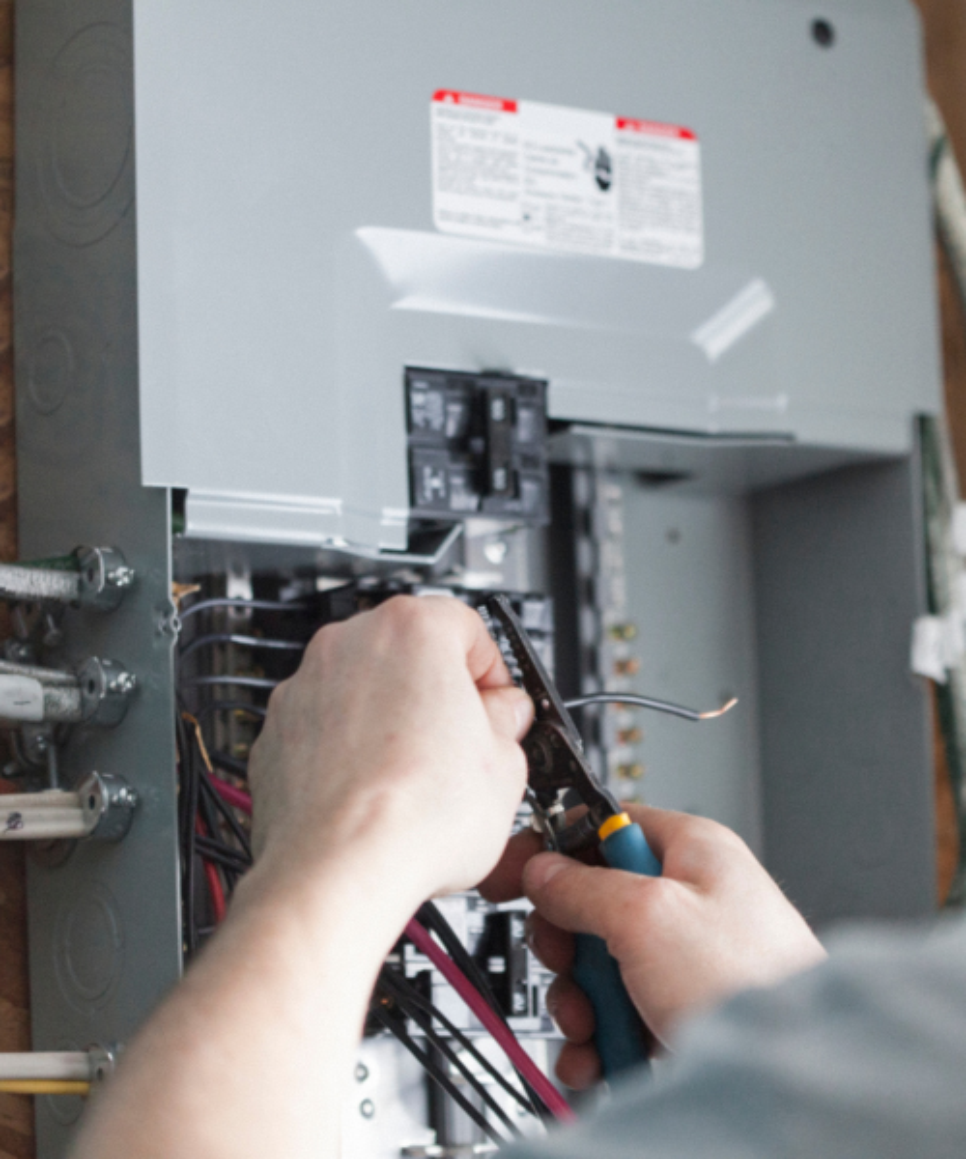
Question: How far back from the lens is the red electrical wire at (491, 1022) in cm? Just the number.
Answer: 76.5

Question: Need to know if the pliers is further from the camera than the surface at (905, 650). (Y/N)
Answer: N

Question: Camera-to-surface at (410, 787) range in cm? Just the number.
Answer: 64.5

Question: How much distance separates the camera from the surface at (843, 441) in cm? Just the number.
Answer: 99.3

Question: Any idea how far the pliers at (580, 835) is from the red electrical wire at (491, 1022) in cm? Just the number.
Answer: 8.5

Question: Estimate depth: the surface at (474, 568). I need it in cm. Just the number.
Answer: 98.7

